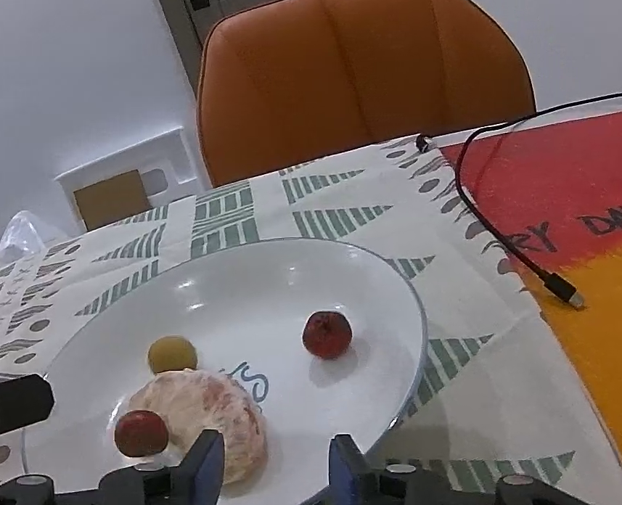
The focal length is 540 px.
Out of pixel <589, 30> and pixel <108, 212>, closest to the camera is pixel <589, 30>.
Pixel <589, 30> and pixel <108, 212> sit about 5.3 ft from each other.
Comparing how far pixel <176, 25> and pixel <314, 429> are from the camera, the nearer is pixel <314, 429>.
